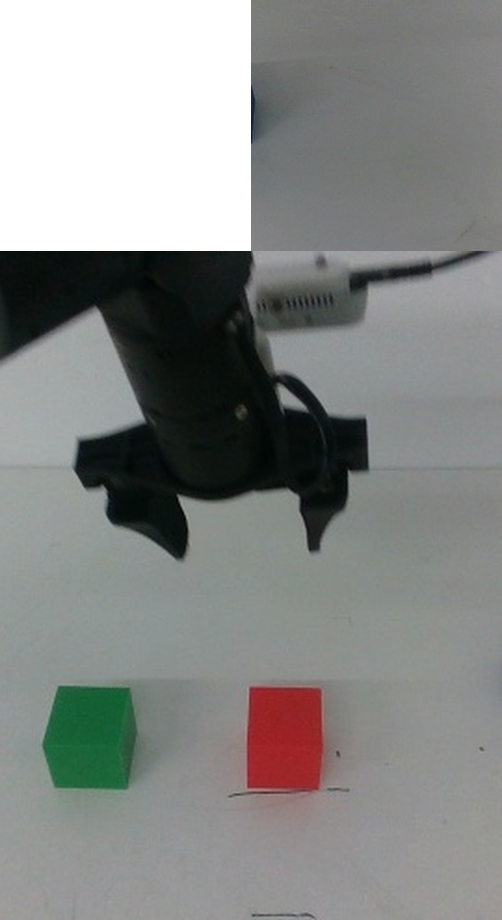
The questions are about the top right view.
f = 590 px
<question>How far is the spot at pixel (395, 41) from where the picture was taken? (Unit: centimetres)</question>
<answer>roughly 46.3 centimetres</answer>
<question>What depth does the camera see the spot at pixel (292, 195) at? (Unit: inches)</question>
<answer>roughly 13.1 inches</answer>
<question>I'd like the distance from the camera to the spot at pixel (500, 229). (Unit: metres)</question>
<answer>roughly 0.302 metres</answer>
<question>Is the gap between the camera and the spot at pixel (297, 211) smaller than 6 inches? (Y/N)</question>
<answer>N</answer>
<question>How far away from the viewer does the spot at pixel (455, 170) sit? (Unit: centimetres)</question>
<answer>roughly 34.1 centimetres</answer>
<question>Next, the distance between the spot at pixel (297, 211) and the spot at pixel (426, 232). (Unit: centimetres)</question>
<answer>roughly 7.2 centimetres</answer>
